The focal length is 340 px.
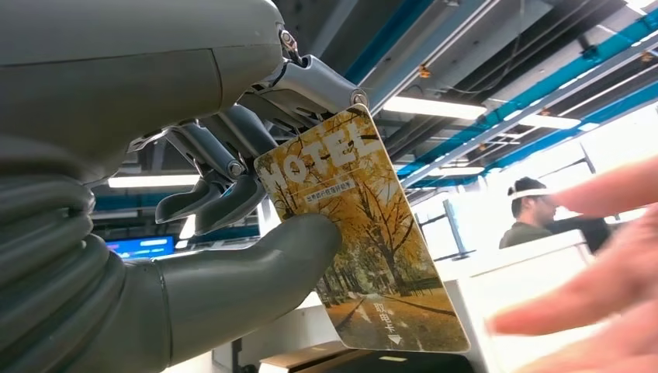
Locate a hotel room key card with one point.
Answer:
(363, 234)

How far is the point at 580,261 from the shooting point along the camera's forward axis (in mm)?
383
